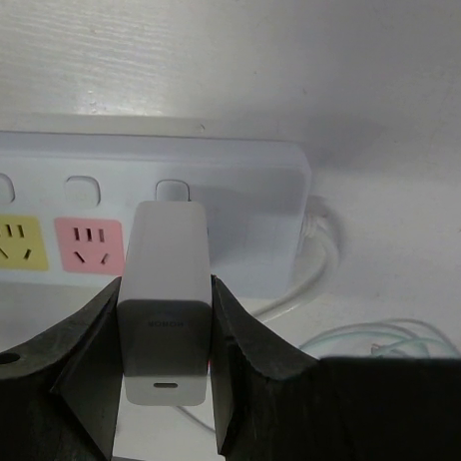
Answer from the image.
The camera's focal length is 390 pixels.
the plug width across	0.03 metres
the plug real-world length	0.08 metres
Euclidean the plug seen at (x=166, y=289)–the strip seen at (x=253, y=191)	0.08 metres
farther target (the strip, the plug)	The strip
